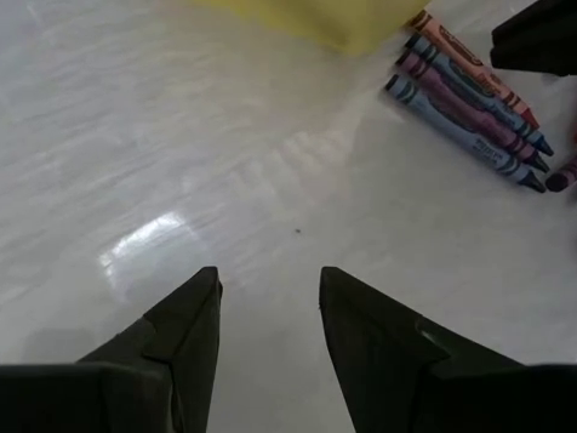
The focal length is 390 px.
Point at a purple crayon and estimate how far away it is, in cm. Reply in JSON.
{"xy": [436, 83], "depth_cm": 19.0}
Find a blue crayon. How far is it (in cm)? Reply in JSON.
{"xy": [401, 87], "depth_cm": 18.8}
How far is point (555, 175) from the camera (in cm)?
19.6
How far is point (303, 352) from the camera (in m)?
0.156
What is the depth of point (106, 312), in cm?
14.5
